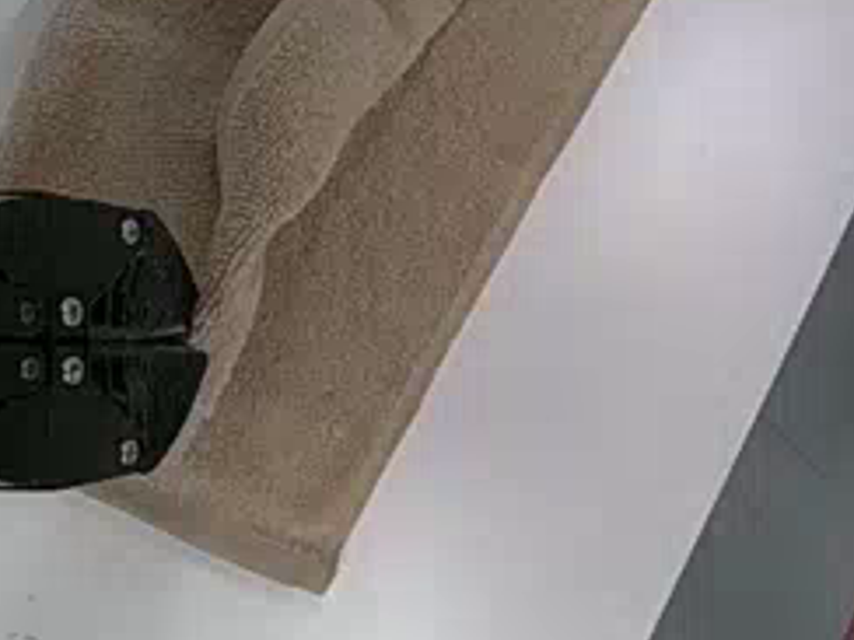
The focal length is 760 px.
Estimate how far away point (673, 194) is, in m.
0.378
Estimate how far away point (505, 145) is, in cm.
32.8
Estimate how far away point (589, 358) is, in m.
0.360
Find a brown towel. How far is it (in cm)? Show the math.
Location: (418, 33)
Opposite edges: (56, 20), (491, 261)
Span in pixels = √((491 − 56)² + (261 − 20)²) = 497 px
Physical span ≈ 17.9 cm
Distance = focal length × physical span / span in pixels = 760 × 17.9 / 497 = 27.4 cm
